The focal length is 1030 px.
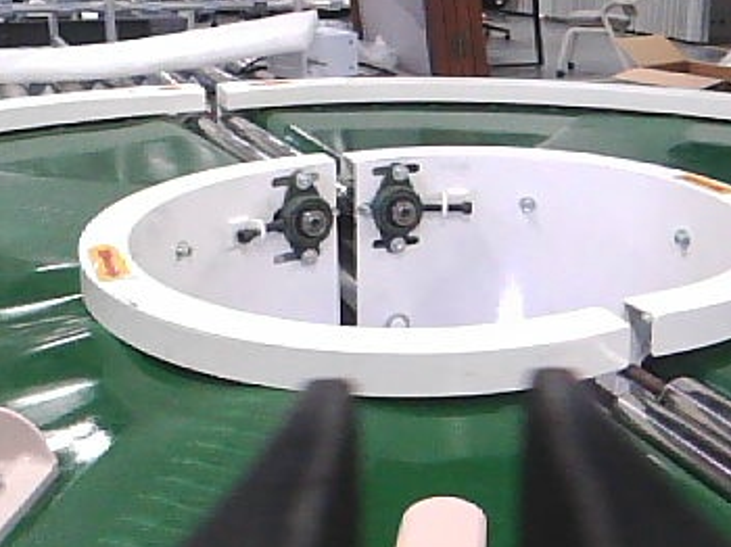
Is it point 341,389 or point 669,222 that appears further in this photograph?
point 669,222

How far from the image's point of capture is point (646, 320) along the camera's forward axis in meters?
0.721

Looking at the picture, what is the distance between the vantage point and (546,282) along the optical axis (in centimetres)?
119.6

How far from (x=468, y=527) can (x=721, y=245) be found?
630mm

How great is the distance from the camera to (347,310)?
4.031 ft

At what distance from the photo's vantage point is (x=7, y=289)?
89.0cm

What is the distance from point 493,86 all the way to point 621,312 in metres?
1.091

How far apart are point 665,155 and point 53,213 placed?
2.616 ft

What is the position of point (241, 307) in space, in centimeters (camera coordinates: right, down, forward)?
(-13.0, 3.5, 110.2)

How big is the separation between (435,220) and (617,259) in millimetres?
217

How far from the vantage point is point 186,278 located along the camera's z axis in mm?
1031

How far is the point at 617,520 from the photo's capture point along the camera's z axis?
0.103 meters

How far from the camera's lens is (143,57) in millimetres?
2031

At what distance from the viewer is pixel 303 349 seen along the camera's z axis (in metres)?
0.683

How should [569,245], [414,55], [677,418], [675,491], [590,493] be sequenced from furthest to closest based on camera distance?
[414,55], [569,245], [677,418], [590,493], [675,491]

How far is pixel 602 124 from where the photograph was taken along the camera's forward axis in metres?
1.583

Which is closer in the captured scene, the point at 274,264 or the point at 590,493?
the point at 590,493

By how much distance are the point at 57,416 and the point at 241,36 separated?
59.48 inches

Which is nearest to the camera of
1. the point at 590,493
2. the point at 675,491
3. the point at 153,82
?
the point at 675,491

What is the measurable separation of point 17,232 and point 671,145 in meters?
0.886

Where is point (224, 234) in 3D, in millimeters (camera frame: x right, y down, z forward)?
(-147, -42, 1089)

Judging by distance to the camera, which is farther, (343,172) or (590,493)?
(343,172)

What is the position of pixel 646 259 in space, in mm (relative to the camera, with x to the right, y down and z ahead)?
(308, -15, 1117)
